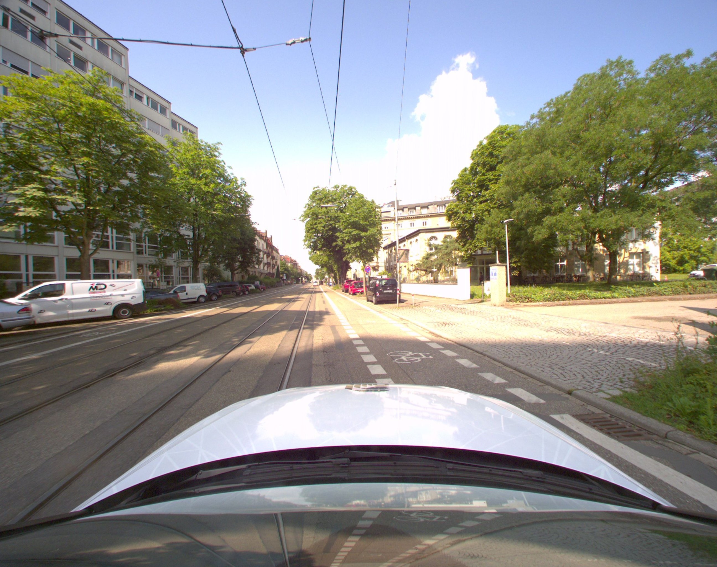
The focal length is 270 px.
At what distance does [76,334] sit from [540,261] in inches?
1075

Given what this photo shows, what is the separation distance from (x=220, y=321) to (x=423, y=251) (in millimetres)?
30371

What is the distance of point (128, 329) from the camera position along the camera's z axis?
9.68 m

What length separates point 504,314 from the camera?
35.4ft

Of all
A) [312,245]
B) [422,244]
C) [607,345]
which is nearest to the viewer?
[607,345]

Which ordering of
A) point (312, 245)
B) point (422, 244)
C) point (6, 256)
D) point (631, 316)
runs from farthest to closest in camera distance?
point (312, 245), point (422, 244), point (6, 256), point (631, 316)

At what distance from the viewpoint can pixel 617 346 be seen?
18.5 ft

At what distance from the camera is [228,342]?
278 inches

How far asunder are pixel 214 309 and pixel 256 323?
8.69 meters

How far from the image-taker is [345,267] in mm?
42914

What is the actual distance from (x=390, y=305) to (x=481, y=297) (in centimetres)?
570

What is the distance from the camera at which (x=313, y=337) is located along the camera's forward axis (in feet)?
24.2

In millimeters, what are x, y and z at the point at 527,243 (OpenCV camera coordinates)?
(11836, -2761, 19409)

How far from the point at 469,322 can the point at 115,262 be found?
107 ft

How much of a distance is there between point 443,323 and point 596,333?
432cm

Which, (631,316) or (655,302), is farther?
(655,302)

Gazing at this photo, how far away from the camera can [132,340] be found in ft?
24.9

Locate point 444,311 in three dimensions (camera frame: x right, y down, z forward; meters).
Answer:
(3.74, 1.38, 12.48)

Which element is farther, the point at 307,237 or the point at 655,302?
the point at 307,237

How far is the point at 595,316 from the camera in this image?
930cm

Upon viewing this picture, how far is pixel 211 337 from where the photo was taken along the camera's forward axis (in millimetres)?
7631

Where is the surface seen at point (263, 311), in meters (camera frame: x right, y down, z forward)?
(-5.47, 1.57, 14.70)

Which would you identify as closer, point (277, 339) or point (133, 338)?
point (277, 339)
